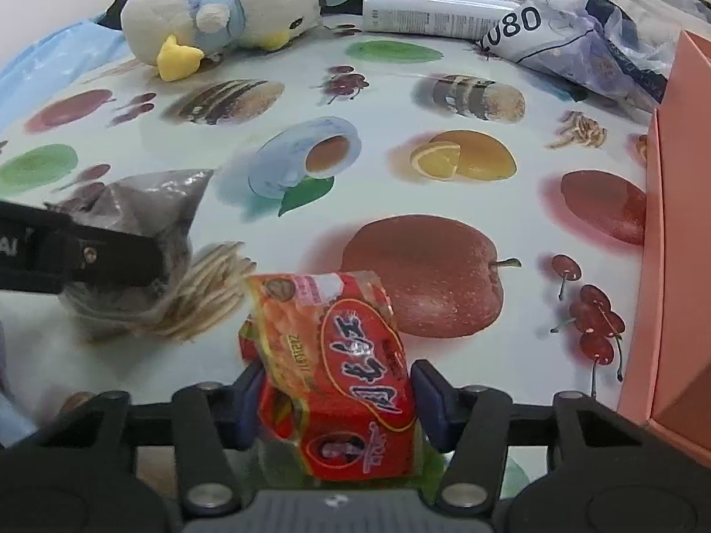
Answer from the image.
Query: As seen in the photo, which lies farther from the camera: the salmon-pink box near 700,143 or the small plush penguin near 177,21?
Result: The small plush penguin.
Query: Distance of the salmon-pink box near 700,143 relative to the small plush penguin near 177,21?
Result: 43.4 centimetres.
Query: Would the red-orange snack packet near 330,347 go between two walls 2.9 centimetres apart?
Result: No.
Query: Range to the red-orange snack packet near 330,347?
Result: 12.6 centimetres.
